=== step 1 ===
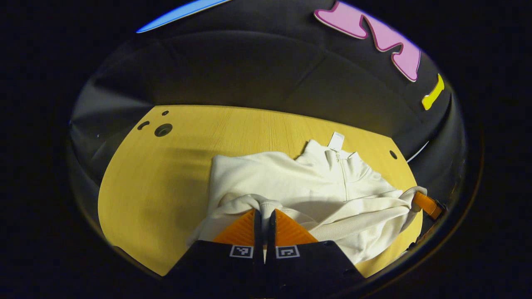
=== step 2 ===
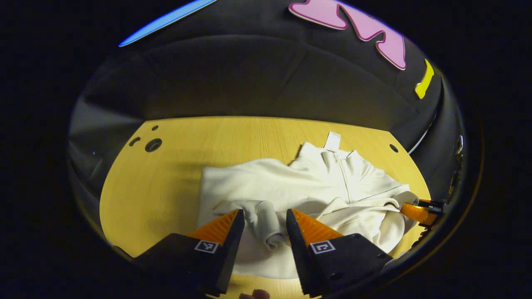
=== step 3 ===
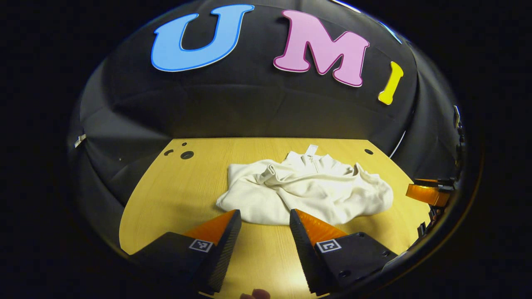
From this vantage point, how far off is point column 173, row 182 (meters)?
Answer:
0.324
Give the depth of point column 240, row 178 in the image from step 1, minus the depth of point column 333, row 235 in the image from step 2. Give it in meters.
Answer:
0.144
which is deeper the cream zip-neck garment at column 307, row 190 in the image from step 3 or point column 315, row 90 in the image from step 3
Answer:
point column 315, row 90 in the image from step 3
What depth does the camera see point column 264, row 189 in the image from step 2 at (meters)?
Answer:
0.216
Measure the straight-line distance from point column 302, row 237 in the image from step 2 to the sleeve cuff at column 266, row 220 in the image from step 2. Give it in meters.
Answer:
0.072
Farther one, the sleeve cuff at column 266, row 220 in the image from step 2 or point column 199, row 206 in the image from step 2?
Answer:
point column 199, row 206 in the image from step 2
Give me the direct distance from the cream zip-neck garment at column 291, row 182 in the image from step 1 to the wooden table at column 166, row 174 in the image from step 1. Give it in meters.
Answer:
0.245
